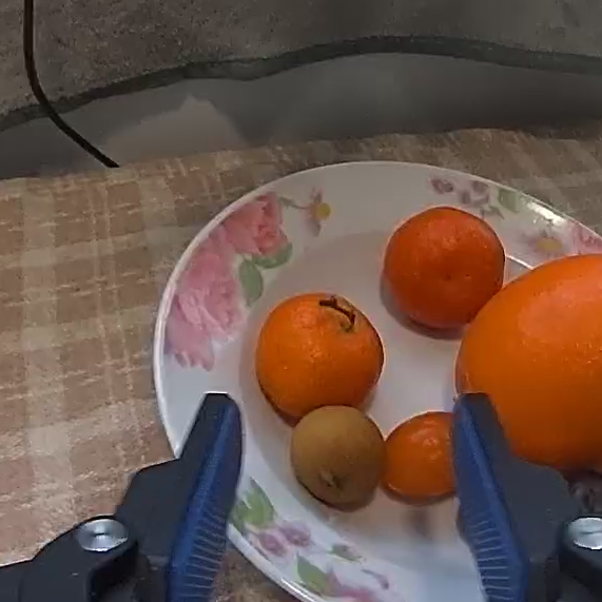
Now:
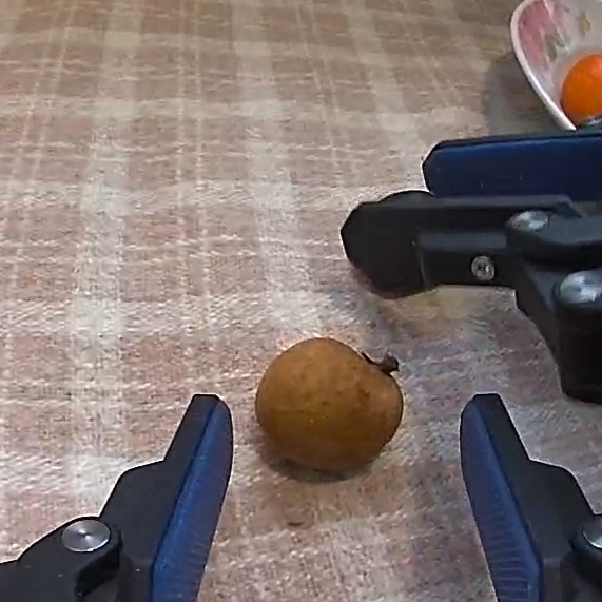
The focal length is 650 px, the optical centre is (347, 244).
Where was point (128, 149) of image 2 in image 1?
out of view
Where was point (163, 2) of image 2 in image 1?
out of view
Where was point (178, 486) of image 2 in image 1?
on the gripper
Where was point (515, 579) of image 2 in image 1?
on the gripper
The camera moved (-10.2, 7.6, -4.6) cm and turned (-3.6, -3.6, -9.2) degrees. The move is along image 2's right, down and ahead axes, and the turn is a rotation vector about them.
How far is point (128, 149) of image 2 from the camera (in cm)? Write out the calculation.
Match in image 1: out of view, so can't triangulate
Depth by eye ~ 18.1 cm
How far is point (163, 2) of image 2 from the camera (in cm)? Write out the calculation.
Match in image 1: out of view, so can't triangulate
Depth by eye ~ 23.6 cm
